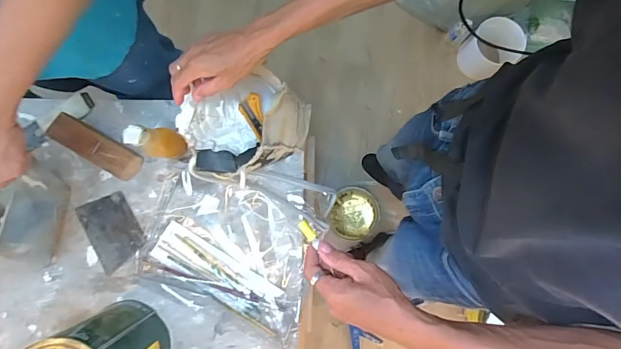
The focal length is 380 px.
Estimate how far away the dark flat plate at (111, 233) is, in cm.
74.8
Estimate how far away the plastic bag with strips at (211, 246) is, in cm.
72.7
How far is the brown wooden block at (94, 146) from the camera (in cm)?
73.7
